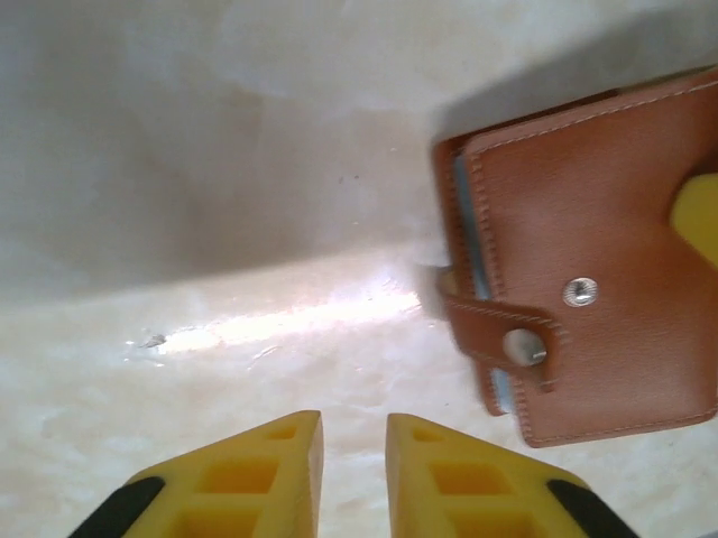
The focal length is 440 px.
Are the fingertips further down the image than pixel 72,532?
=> no
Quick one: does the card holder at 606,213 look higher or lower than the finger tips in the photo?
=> higher
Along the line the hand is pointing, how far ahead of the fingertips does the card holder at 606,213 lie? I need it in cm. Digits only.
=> 4.8
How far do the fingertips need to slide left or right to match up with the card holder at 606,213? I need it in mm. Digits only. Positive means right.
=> 70
